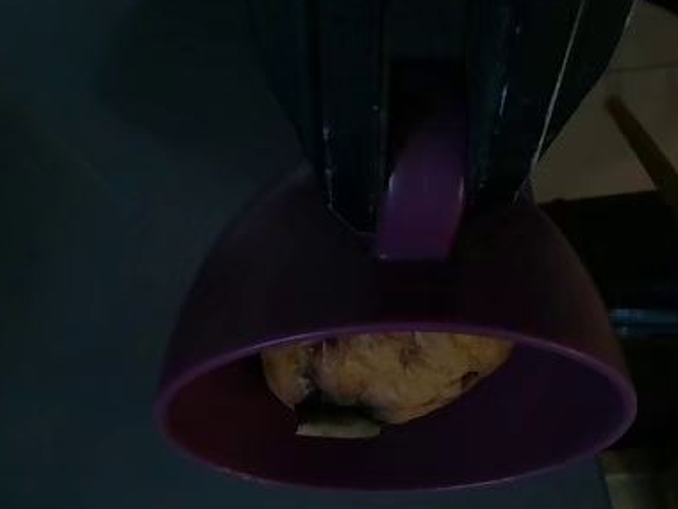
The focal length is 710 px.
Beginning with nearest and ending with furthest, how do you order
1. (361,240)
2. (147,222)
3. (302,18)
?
(302,18) → (361,240) → (147,222)

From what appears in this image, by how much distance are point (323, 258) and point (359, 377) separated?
8.4 cm

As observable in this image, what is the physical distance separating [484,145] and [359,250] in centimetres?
2.4

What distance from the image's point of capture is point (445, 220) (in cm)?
8.5

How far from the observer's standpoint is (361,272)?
9.7cm

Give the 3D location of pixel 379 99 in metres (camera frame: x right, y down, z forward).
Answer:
(0.004, -0.016, 0.074)

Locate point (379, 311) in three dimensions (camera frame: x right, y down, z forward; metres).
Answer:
(0.006, 0.008, 0.100)

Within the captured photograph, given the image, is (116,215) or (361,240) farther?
(116,215)

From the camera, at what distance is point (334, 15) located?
0.067 metres

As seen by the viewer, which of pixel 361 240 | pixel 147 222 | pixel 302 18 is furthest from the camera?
pixel 147 222

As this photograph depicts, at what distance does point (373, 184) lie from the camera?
8.3cm

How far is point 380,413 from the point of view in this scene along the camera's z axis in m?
0.185

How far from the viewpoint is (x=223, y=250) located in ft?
0.376

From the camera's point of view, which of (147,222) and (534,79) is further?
(147,222)

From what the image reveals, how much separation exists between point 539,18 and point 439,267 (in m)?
0.038

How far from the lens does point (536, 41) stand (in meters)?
0.070

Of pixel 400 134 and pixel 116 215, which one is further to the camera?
pixel 116 215

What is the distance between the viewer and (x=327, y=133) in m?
0.077

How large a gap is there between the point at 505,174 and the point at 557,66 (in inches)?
0.60

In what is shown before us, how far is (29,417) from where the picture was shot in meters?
0.473

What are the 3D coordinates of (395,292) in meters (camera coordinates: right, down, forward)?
(0.008, 0.005, 0.099)

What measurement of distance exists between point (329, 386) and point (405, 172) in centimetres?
10.7
